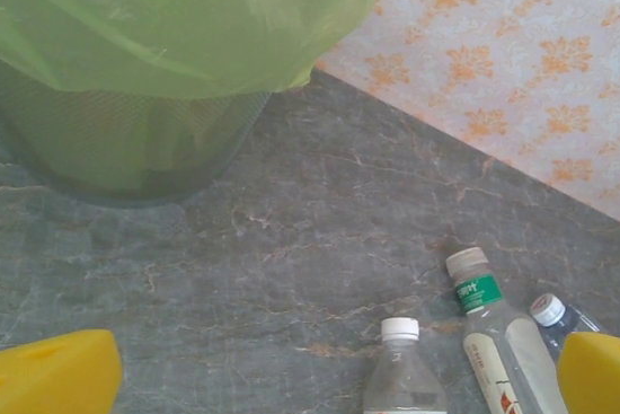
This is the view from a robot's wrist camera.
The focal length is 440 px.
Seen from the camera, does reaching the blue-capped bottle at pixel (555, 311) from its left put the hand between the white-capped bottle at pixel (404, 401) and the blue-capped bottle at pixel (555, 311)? yes
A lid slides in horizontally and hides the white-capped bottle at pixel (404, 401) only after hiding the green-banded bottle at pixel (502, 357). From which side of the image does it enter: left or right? right
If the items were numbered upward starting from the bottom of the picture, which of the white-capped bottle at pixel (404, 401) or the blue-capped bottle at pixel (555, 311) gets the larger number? the blue-capped bottle
